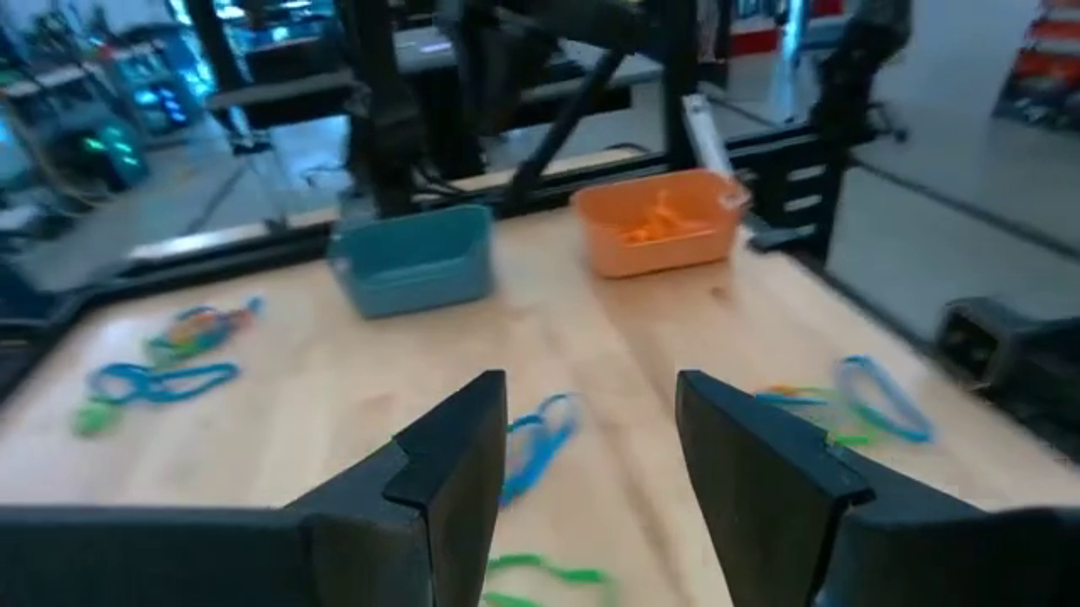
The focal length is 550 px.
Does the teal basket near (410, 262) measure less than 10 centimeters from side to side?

no

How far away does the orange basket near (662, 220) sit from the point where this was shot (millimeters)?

569 millimeters

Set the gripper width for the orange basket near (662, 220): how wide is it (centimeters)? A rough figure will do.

14 centimeters

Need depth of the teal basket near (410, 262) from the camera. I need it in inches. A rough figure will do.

23 inches

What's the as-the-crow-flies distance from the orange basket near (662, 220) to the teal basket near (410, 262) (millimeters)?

268 millimeters

